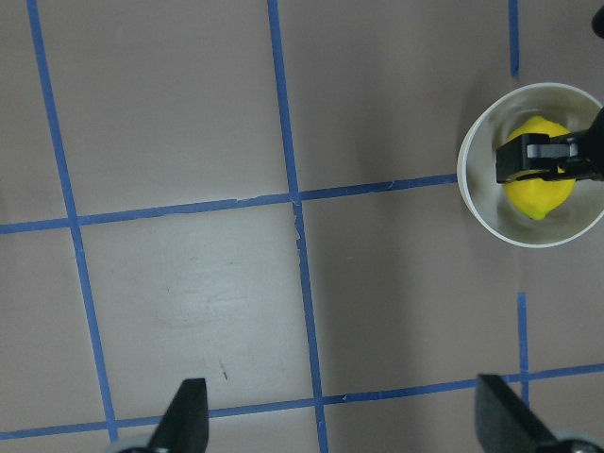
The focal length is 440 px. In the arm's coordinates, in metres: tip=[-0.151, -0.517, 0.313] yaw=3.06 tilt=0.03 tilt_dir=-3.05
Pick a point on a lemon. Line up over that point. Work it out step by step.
Lemon: pixel (535, 197)
Where the gripper would land: (310, 249)
Error right in the picture ≈ 0.213 m
Error up in the picture ≈ 0.055 m
Picture right, in the arm's axes = (cos(yaw), sin(yaw)) = (cos(3.06), sin(3.06)) = (-0.997, 0.082)
Picture up, in the arm's axes = (-sin(yaw), cos(yaw)) = (-0.082, -0.997)
Move = error right × picture right + error up × picture up = 0.213 × (-0.997, 0.082) + 0.055 × (-0.082, -0.997) = (-0.217, -0.037) m
New position = tip + move = (-0.151, -0.517) + (-0.217, -0.037) = (-0.368, -0.554) m
Distance to move = √((-0.217)² + (-0.037)²) = 0.220 m
Lined up before the move (within 0.02 m)? 0.220 ≥ 0.02, so no
